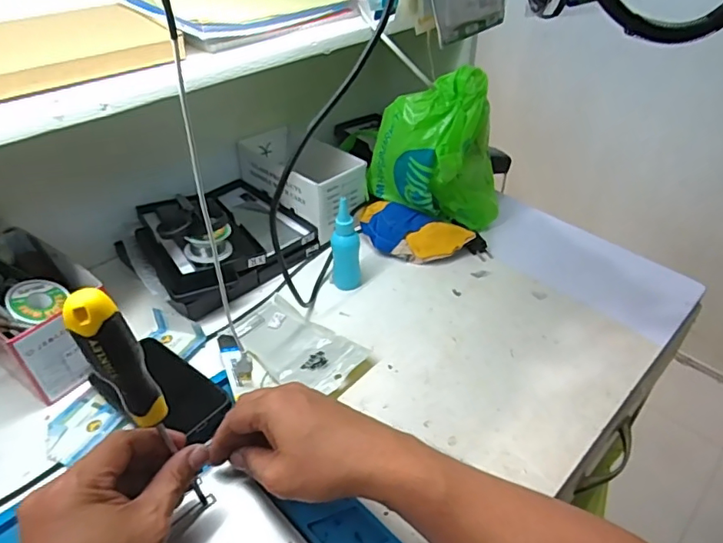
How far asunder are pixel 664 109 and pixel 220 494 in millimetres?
1401

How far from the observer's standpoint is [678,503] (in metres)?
1.227

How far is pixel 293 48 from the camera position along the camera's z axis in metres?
0.556

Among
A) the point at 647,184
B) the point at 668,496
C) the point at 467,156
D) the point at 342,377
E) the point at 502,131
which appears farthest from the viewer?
the point at 502,131

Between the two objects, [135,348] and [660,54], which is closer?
[135,348]

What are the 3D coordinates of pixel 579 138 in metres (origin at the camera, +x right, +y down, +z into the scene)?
(0.646, -0.394, 1.499)

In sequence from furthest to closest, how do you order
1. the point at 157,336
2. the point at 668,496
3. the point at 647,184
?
the point at 647,184, the point at 668,496, the point at 157,336

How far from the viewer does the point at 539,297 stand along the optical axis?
64.2 centimetres

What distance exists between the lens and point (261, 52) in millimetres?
541

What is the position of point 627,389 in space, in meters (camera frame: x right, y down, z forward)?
(0.283, 0.125, 0.537)

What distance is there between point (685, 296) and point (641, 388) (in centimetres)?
17.0

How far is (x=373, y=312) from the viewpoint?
63.8 centimetres

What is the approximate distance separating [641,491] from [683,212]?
2.374ft

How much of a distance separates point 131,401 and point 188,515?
0.127 metres

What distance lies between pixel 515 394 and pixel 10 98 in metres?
0.523

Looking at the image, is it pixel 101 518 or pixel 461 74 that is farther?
pixel 461 74

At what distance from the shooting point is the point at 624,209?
146.5 cm

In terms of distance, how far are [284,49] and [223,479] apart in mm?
423

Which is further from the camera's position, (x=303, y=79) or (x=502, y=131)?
(x=502, y=131)

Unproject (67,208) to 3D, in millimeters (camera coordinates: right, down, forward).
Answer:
(-361, -79, 664)

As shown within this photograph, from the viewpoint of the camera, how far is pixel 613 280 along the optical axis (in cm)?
67.9

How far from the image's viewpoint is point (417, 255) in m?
0.700

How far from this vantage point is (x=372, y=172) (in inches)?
29.39
